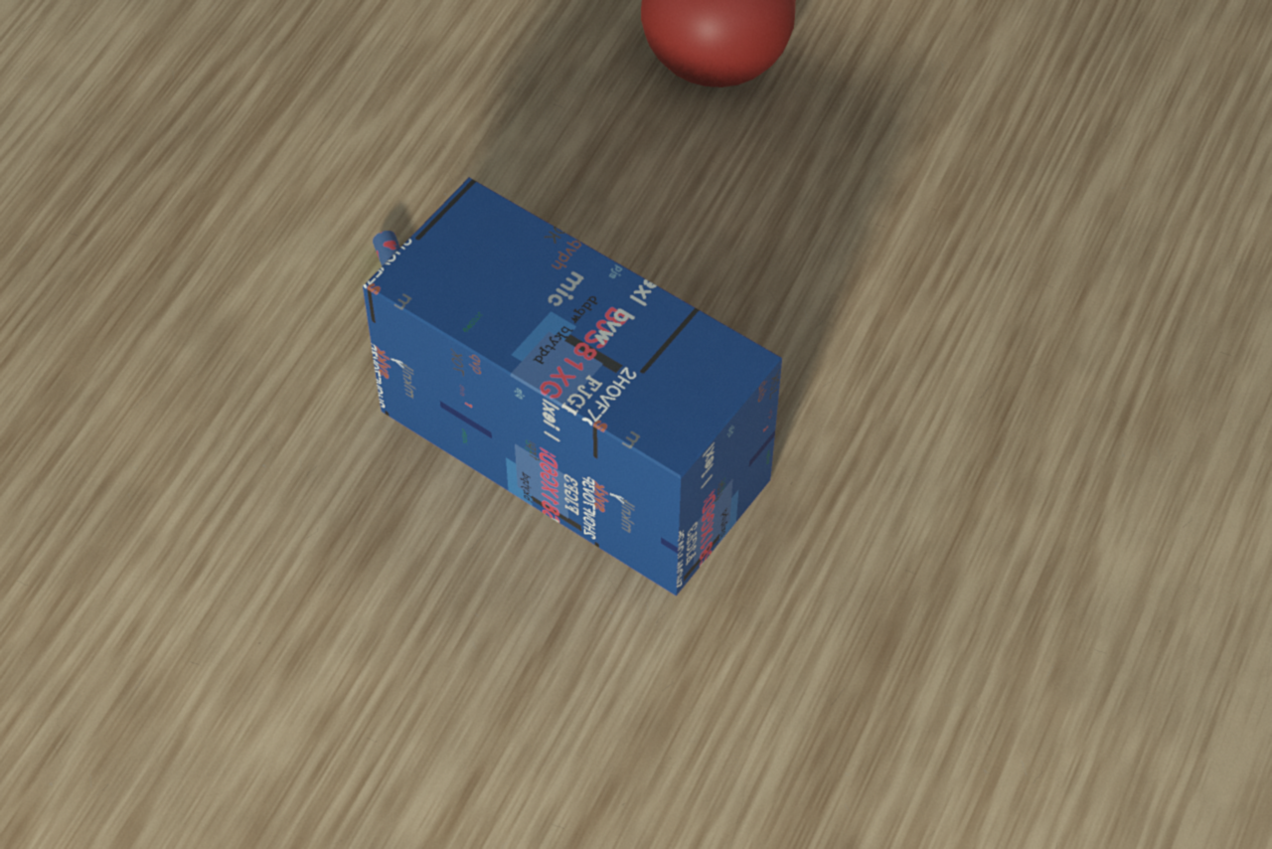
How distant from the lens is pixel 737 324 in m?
1.03

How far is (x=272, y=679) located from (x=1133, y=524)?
1.146 feet

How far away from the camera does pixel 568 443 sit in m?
0.92

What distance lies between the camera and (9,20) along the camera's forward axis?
1127 millimetres

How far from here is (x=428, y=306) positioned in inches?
36.54

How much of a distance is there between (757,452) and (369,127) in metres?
0.26

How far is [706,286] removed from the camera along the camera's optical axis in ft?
3.43

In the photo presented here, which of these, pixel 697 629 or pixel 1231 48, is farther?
pixel 1231 48

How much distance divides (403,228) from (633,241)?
10.1cm

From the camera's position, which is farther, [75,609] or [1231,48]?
[1231,48]

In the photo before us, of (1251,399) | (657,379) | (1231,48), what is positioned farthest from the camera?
(1231,48)

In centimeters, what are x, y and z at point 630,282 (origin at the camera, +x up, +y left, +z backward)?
(5.5, 0.2, -93.5)

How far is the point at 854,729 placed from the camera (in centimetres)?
92.8

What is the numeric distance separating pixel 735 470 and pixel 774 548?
4.8cm

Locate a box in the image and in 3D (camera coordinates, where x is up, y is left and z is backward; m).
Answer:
(573, 383), at (0.015, 0.023, -0.909)

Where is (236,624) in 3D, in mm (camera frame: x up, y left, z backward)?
(-79, 157, -952)

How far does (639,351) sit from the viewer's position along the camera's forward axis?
91.7 cm

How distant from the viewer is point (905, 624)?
95.3 cm
